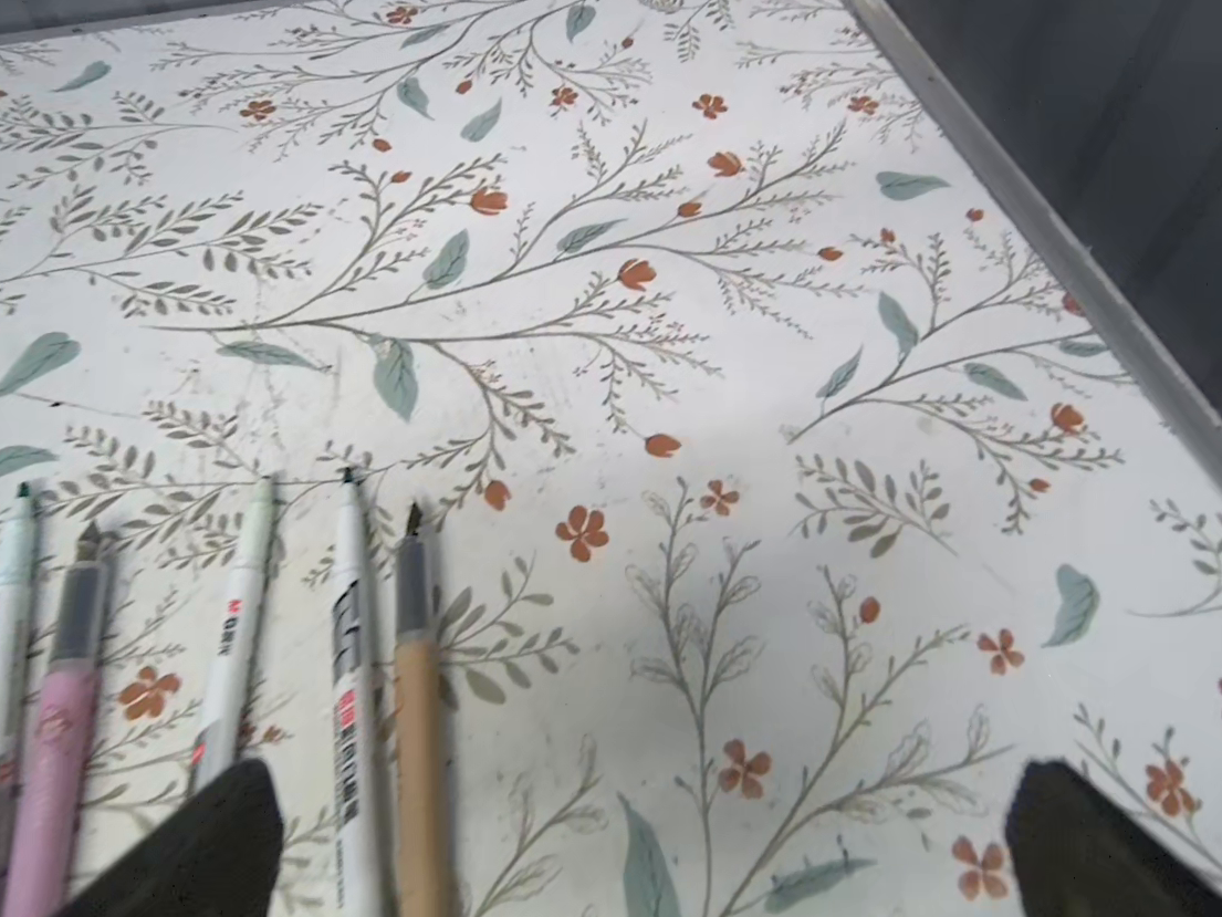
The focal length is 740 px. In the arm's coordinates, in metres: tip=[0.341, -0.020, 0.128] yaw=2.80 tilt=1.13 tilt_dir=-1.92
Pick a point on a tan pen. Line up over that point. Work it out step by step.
Tan pen: at (421, 811)
Spot straight below the gripper: (630, 900)
Offset right in the picture ≈ -0.053 m
Offset up in the picture ≈ 0.016 m
Picture right, in the arm's axes = (cos(yaw), sin(yaw)) = (cos(2.80), sin(2.80)) = (-0.942, 0.335)
Picture up, in the arm's axes = (-sin(yaw), cos(yaw)) = (-0.335, -0.942)
Move = offset right × picture right + offset up × picture up = -0.053 × (-0.942, 0.335) + 0.016 × (-0.335, -0.942) = (0.045, -0.033) m
Target = tip + move = (0.341, -0.020) + (0.045, -0.033) = (0.386, -0.053) m
Length of the move = √(0.045² + (-0.033)²) = 0.056 m
Lined up before the move (within 0.02 m)? 0.056 ≥ 0.02, so no
